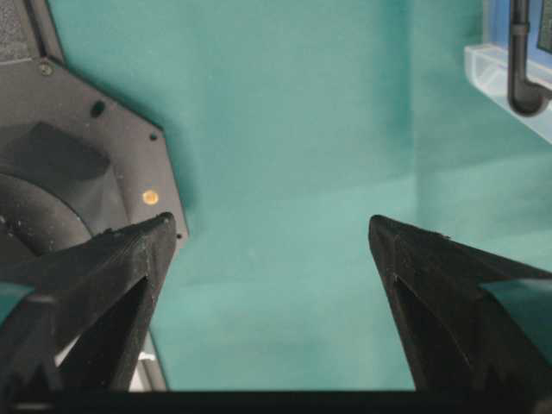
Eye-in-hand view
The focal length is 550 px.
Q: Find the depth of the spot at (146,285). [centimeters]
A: Looks like 14.3 cm.
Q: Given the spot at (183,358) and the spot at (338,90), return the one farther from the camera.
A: That's the spot at (183,358).
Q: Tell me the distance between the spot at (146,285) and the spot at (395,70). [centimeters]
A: It's about 29.0 cm.
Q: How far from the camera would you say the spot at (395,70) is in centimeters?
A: About 38.1 cm.
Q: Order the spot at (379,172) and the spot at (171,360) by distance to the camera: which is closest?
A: The closer one is the spot at (379,172).
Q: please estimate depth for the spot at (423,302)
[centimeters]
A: Roughly 12.6 cm.
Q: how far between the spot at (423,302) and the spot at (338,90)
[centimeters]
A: 27.8 cm or so.
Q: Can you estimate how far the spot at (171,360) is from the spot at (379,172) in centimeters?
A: Approximately 24.6 cm.
